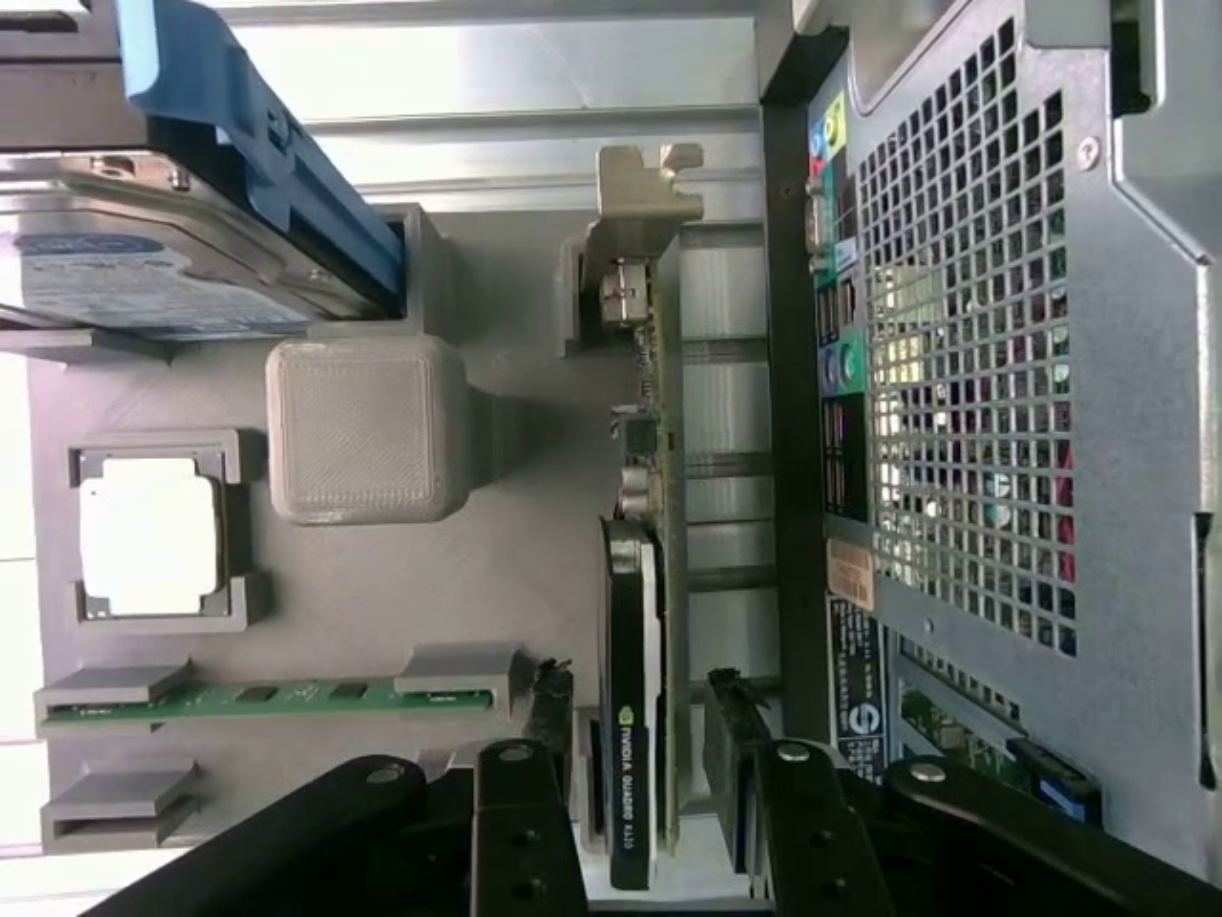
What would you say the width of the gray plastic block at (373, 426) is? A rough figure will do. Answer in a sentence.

A grasp on the gray plastic block at (373, 426) requires a jaw opening of about 3 cm.

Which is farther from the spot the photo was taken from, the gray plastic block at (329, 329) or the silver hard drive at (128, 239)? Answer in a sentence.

Between the gray plastic block at (329, 329) and the silver hard drive at (128, 239), the one lying at greater depth is the gray plastic block.

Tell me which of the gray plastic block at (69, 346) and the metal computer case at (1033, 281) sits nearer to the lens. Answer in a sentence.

From the camera's viewpoint, the closer of the gray plastic block at (69, 346) and the metal computer case at (1033, 281) is the metal computer case.

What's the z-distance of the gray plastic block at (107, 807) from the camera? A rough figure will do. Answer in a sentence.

The camera's distance to the gray plastic block at (107, 807) comes out to 23 cm.

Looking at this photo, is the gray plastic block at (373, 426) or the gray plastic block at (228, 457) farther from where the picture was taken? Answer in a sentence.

When the gray plastic block at (373, 426) and the gray plastic block at (228, 457) are compared by camera distance, the farther is the gray plastic block at (228, 457).

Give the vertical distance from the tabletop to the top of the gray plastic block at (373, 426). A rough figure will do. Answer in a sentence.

Measured up from the tabletop, the highest point of the gray plastic block at (373, 426) is at 14 cm.

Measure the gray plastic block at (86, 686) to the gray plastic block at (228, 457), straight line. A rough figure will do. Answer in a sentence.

From the gray plastic block at (86, 686) to the gray plastic block at (228, 457) it is 8 cm.

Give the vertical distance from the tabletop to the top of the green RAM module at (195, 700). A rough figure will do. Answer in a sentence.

Measured up from the tabletop, the highest point of the green RAM module at (195, 700) is at 2 cm.

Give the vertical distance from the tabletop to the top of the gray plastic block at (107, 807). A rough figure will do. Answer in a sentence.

Measured up from the tabletop, the highest point of the gray plastic block at (107, 807) is at 2 cm.

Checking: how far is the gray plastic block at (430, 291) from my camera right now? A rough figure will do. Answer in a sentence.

Looking through the camera, the gray plastic block at (430, 291) is about 22 cm away.

